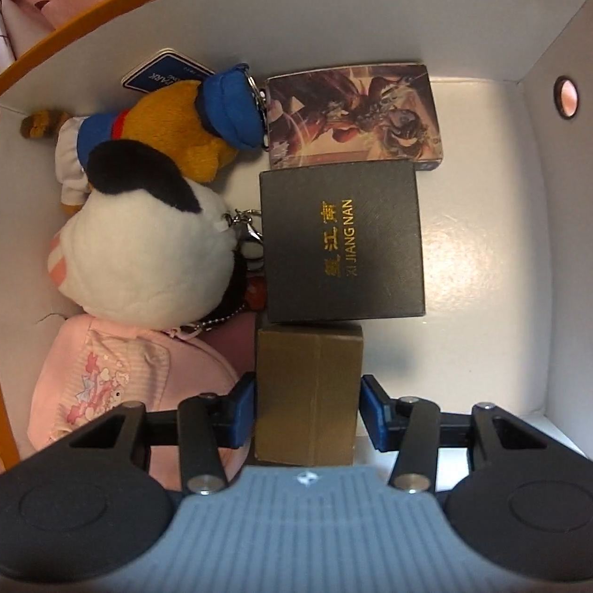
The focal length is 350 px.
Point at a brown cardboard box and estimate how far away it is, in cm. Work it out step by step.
Pixel: (309, 391)
Edge pixels: (256, 387), (358, 396)
Span in the image = √((358 − 256)² + (396 − 387)²) = 102 px
Actual span ≈ 3.6 cm
Distance = focal length × actual span / span in the image = 350 × 3.6 / 102 = 12.4 cm
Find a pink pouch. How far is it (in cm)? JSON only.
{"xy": [124, 382], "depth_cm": 15.2}
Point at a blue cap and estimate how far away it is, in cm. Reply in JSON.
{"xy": [233, 110], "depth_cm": 15.1}
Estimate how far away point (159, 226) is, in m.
0.136
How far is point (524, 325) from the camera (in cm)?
17.2
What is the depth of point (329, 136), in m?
0.171
